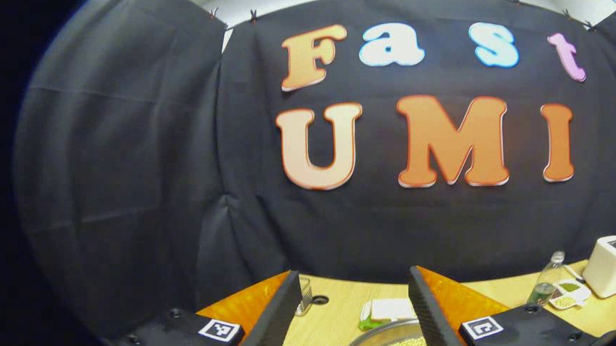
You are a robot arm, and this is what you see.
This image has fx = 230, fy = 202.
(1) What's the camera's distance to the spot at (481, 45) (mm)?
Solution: Maybe 476 mm.
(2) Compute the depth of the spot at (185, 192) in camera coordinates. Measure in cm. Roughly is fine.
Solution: 67 cm, roughly.
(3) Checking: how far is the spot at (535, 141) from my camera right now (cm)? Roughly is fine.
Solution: Somewhere near 41 cm.
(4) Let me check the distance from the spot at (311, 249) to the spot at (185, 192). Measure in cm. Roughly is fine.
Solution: I'd say 49 cm.
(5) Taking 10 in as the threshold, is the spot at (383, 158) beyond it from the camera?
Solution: yes
